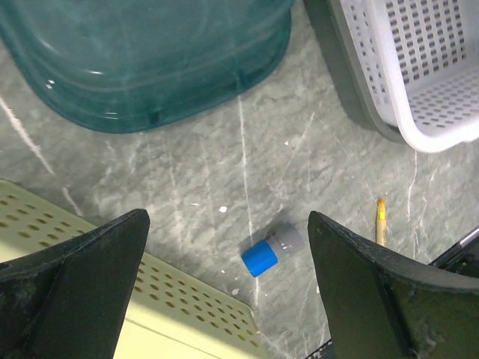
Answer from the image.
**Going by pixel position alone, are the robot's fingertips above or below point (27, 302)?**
above

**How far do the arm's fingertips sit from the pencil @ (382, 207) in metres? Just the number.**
0.272

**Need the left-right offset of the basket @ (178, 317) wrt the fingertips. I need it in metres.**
0.048 to the left

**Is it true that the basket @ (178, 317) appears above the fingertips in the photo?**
no

